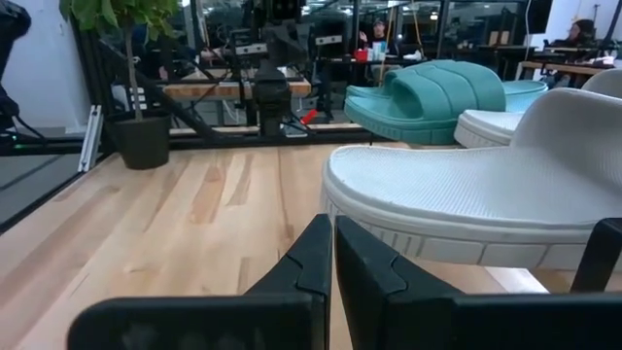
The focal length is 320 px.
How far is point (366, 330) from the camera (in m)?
0.070
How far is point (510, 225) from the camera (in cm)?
12.8
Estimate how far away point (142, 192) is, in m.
0.535
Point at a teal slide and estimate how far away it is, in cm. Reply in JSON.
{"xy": [411, 111], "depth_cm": 32.2}
